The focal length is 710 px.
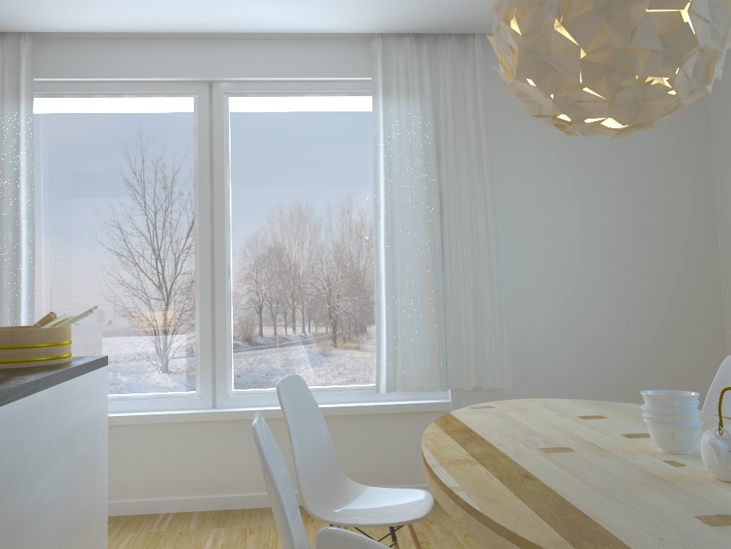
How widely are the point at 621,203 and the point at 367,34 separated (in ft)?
6.09

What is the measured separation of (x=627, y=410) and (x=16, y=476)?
2.04 meters

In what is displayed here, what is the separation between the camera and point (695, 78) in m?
1.77

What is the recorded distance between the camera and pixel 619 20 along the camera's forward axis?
1.66 meters

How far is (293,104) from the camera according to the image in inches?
166

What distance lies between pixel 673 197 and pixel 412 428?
2.12 metres

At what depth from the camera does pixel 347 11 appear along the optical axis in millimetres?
3761

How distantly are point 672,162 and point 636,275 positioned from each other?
739 millimetres

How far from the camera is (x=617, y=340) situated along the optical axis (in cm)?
430

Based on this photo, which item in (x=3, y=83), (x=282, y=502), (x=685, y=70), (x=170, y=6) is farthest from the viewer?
(x=3, y=83)

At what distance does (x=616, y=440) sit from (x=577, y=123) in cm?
95

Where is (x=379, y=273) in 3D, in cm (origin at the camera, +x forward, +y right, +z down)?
(413, 8, -1)

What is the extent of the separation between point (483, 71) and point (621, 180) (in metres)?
1.08

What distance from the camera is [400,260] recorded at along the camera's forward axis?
4068mm

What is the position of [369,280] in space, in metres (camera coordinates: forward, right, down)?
(4.25, 0.02, 0.03)

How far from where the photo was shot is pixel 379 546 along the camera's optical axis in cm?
82

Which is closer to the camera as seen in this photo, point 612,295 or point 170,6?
point 170,6

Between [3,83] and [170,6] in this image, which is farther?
[3,83]

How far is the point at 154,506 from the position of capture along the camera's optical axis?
3.98 metres

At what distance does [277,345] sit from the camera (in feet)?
13.7

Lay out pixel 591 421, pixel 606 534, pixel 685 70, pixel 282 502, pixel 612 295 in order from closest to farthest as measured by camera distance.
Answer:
pixel 606 534, pixel 282 502, pixel 685 70, pixel 591 421, pixel 612 295

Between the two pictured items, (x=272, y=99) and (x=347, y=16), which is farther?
(x=272, y=99)

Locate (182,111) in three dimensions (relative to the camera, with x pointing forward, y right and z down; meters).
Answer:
(4.16, -1.09, -0.97)
